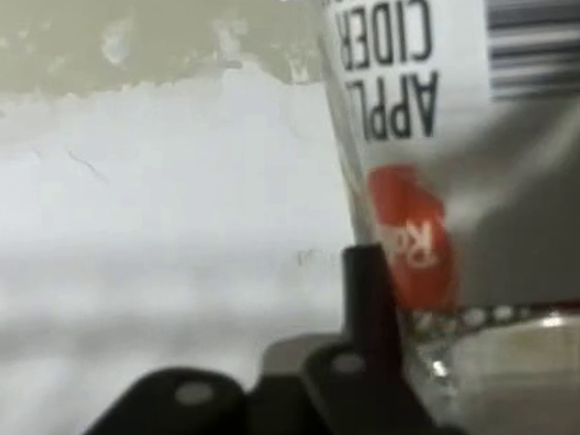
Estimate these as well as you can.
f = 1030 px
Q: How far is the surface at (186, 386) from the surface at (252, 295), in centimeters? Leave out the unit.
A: 27.9
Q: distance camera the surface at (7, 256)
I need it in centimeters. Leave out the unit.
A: 38.8
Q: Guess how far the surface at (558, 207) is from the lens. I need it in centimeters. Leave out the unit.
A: 14.4
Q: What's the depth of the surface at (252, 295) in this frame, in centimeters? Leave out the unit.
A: 39.8
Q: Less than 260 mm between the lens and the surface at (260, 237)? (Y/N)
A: N
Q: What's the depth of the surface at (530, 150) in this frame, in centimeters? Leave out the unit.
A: 14.1
